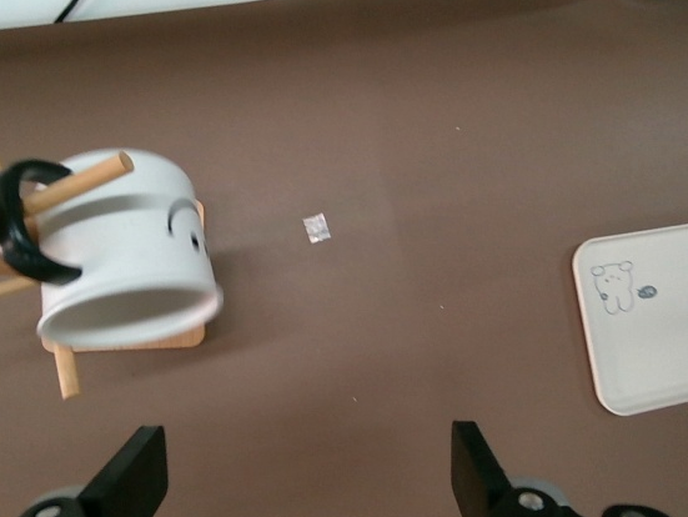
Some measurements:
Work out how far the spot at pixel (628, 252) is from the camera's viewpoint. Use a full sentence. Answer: The spot at pixel (628, 252) appears at a camera distance of 616 mm.
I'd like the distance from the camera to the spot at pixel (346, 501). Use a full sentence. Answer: The spot at pixel (346, 501) appears at a camera distance of 532 mm.
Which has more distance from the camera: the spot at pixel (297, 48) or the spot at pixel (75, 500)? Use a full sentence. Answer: Comparing the spot at pixel (297, 48) and the spot at pixel (75, 500), the more distant object is the spot at pixel (297, 48).
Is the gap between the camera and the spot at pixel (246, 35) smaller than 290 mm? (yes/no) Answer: no
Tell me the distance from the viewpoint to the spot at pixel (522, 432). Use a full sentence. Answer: The distance from the camera to the spot at pixel (522, 432) is 573 mm.
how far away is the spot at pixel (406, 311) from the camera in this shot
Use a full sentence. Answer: Seen from the camera, the spot at pixel (406, 311) lies at a depth of 563 mm.
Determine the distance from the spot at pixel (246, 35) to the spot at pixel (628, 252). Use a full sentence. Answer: The distance from the spot at pixel (246, 35) to the spot at pixel (628, 252) is 545 mm.
